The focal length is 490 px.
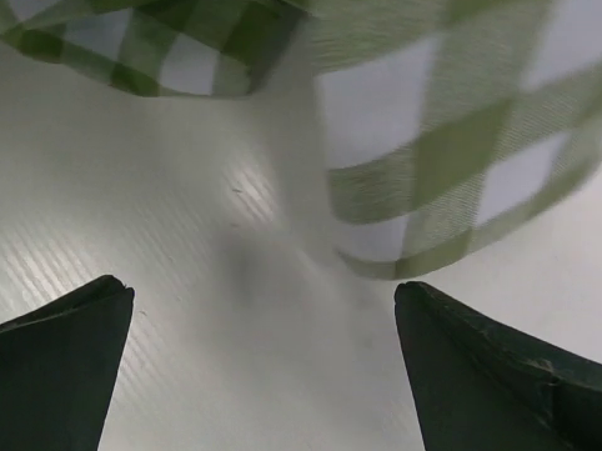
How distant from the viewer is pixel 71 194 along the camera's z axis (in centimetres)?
21.2

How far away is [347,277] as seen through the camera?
224 millimetres

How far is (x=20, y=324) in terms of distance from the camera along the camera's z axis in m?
0.097

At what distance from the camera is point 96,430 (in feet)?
0.398

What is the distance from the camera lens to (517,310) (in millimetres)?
236

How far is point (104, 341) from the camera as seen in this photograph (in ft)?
0.413

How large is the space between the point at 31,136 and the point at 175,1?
3.41 inches

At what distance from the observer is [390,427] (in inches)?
8.92

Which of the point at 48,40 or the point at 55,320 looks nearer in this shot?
the point at 55,320

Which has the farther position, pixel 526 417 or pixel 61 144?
pixel 61 144

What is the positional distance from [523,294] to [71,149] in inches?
8.56

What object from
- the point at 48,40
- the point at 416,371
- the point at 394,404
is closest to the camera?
the point at 416,371

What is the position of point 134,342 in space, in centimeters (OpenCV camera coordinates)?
(-7.3, 5.2, 21.2)

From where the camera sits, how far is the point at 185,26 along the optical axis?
0.212 m

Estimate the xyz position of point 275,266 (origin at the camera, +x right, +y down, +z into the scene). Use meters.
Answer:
(-0.012, 0.019, 0.220)

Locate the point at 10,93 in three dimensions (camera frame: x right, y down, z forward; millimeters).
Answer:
(-128, -59, 209)

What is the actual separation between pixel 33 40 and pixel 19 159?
0.051 metres

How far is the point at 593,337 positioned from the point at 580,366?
18.4cm

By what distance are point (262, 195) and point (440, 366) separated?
0.409ft

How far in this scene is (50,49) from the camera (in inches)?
7.90

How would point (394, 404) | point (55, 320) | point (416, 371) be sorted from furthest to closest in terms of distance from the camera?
point (394, 404) > point (416, 371) > point (55, 320)

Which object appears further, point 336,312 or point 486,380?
point 336,312

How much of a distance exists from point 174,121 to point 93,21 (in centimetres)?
5.4
